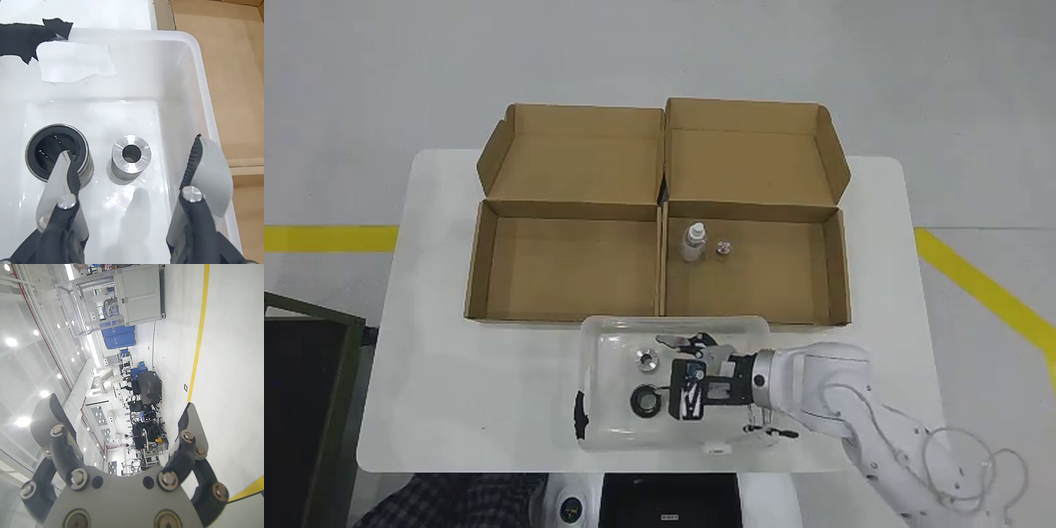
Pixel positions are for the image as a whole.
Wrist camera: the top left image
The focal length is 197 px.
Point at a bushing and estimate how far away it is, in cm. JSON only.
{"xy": [125, 175], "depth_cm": 19.7}
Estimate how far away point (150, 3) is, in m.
0.322
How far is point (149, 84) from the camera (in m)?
0.239
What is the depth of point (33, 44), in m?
0.169
